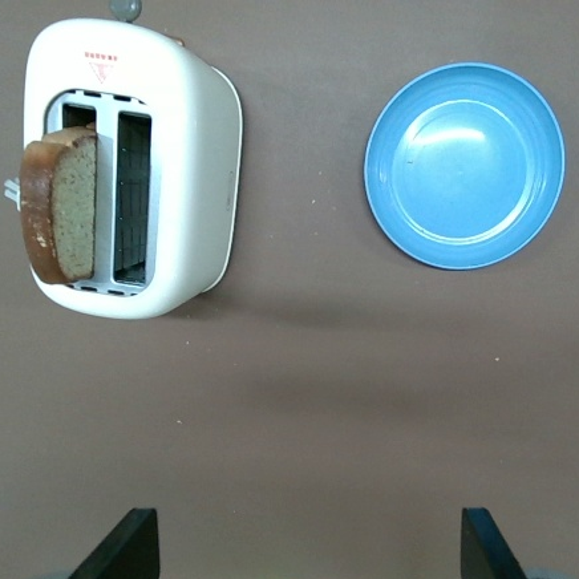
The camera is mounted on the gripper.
<question>To center the toaster located at (164, 112) on the gripper's axis, what sideways and vertical motion is required?
1) right 122 millimeters / up 198 millimeters 2) right 122 millimeters / down 198 millimeters 3) left 122 millimeters / up 198 millimeters 4) left 122 millimeters / down 198 millimeters</question>
<answer>3)</answer>
